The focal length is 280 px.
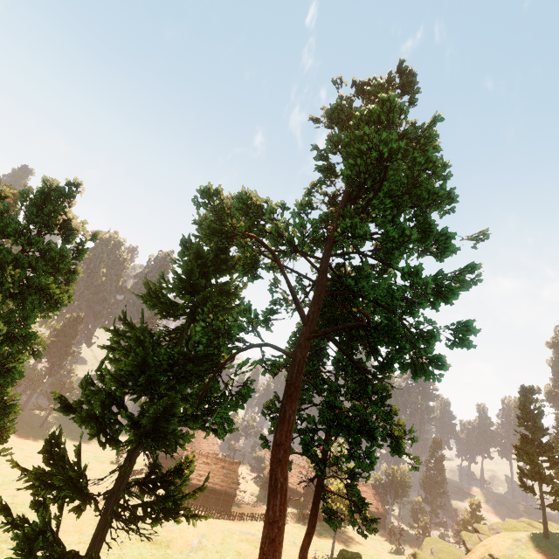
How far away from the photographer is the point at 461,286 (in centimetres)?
1334

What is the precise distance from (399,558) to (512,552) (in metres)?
31.1

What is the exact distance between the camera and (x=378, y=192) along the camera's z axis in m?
14.8

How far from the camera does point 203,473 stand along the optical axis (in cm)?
5712

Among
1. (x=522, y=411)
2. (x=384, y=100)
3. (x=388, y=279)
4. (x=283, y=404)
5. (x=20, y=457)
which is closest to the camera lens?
(x=388, y=279)

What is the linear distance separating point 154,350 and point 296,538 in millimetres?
49476

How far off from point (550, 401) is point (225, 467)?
80996mm

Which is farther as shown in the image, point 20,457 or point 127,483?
point 20,457

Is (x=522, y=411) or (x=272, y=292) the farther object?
(x=522, y=411)

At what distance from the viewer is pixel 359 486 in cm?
7131

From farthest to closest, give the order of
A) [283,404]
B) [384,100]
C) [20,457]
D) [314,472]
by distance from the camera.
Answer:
[314,472] → [20,457] → [384,100] → [283,404]

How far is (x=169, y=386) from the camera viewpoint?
16703mm

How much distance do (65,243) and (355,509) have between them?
26.0 metres

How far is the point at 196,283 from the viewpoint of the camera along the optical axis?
19203 mm

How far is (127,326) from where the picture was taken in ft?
57.2

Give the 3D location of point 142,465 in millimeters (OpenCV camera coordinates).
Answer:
(-30444, 41532, 62250)

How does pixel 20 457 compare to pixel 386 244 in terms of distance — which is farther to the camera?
pixel 20 457

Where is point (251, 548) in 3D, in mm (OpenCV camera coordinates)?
(-4021, 39248, 40844)

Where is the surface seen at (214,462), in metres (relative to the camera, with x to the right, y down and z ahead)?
(-13.93, 39.16, 59.81)

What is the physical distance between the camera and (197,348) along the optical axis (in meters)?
14.1

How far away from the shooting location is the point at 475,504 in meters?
59.6

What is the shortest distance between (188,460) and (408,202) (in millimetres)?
22298

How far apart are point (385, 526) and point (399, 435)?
71.7m
